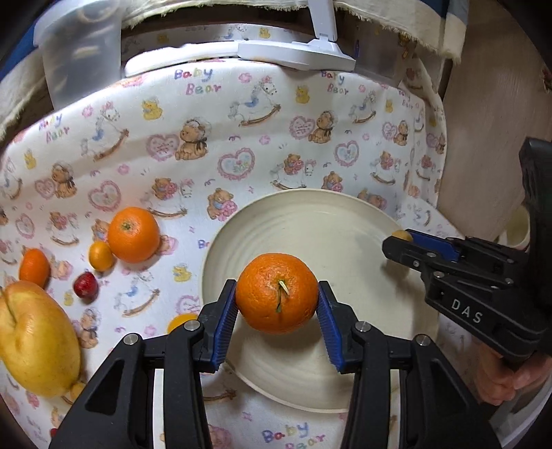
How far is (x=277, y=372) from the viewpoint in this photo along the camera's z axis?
0.11 meters

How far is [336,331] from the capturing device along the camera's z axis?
7.5cm

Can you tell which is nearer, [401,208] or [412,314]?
[412,314]

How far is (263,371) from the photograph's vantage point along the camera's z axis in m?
0.11

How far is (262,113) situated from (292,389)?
0.21 meters

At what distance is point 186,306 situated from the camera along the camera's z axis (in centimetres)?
14.7

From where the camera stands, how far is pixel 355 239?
0.20 metres

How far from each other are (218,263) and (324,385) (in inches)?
4.58

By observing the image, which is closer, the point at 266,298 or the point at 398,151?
the point at 266,298

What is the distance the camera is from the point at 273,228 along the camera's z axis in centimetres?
19.5

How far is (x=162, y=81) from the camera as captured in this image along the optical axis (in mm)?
114

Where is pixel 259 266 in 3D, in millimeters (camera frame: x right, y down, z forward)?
(-8, 18, 109)

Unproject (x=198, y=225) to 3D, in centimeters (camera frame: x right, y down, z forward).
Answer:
(-7.5, -0.5, 19.9)

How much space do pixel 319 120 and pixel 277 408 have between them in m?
0.25

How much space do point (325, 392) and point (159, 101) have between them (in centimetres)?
23.4

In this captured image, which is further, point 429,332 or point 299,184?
point 299,184

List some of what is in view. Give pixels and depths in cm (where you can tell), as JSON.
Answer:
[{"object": "green stem", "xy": [283, 286], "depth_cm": 10.0}, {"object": "small yellow-orange kumquat-like fruit", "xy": [101, 256], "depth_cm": 14.2}, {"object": "smaller tangerine", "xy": [34, 268]}, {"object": "big yellow pear-like fruit", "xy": [34, 338]}, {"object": "large cream round ceramic plate", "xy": [345, 234], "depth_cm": 20.1}, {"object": "tiny red fruit", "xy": [85, 285]}]

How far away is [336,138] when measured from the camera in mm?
216
